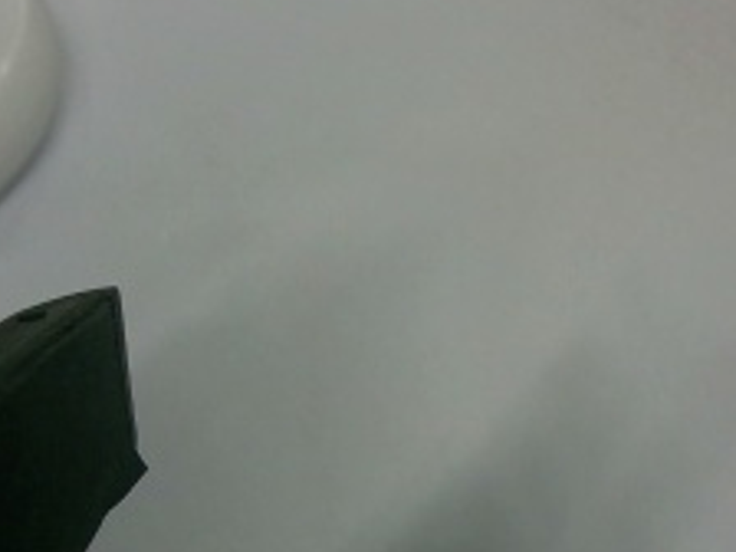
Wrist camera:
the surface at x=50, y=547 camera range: 7.4 cm.
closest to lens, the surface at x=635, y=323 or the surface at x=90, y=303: The surface at x=90, y=303.
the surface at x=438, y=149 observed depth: 21.4 cm.
